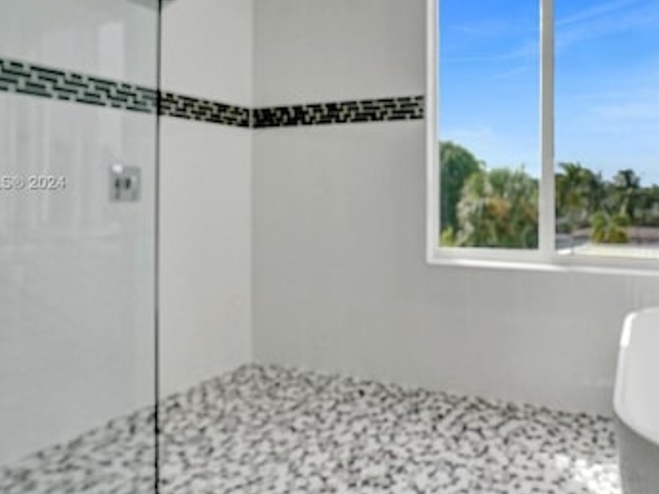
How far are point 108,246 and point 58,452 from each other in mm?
679

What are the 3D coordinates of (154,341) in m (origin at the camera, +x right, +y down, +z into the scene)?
(-0.52, 0.28, 1.82)

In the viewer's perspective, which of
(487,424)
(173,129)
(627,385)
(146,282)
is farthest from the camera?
(173,129)

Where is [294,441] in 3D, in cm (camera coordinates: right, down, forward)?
(-13, 85, 254)

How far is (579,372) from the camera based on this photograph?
8.31ft

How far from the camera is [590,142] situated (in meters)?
2.51

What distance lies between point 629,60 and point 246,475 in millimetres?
2577

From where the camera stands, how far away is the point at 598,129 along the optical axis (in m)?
2.48

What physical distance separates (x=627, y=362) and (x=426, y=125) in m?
1.67

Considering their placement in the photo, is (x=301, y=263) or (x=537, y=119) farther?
(x=301, y=263)

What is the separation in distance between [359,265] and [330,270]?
20cm

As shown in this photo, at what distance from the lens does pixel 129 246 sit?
83.8 inches

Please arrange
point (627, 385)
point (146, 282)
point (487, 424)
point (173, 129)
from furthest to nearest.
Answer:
point (173, 129) > point (487, 424) > point (146, 282) > point (627, 385)

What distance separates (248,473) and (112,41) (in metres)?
1.76

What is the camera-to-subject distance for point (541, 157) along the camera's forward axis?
265cm

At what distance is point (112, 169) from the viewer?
2138 mm

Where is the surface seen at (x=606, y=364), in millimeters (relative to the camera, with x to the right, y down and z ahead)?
(1365, 581, 2462)

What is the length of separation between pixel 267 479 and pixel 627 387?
54.7 inches

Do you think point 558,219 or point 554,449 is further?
point 558,219

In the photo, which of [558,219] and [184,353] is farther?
[184,353]

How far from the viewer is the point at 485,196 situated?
113 inches

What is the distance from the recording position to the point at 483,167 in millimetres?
2860

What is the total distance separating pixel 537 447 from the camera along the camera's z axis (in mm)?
2277
